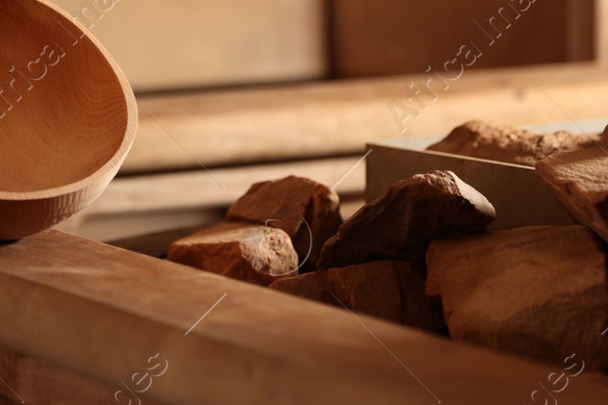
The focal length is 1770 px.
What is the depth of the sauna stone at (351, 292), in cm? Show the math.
Endpoints: (271, 282), (445, 329)
Actual size ≈ 11.8 cm
Apparent size = √((445 - 271)² + (329 - 282)²) = 180 px
Distance = focal length × actual size / apparent size = 1770 × 11.8 / 180 = 116.0 cm
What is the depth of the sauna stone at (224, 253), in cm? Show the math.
Endpoints: (172, 242), (296, 272)
Actual size ≈ 8.9 cm
Apparent size = √((296 - 172)² + (272 - 242)²) = 128 px
Distance = focal length × actual size / apparent size = 1770 × 8.9 / 128 = 123.1 cm
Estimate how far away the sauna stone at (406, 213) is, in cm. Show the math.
Endpoints: (317, 265), (478, 191)
Actual size ≈ 11.7 cm
Apparent size = √((478 - 317)² + (265 - 191)²) = 177 px
Distance = focal length × actual size / apparent size = 1770 × 11.7 / 177 = 117.0 cm
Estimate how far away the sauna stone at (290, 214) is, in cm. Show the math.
Endpoints: (228, 208), (314, 267)
Actual size ≈ 7.9 cm
Apparent size = √((314 - 228)² + (267 - 208)²) = 104 px
Distance = focal length × actual size / apparent size = 1770 × 7.9 / 104 = 134.5 cm
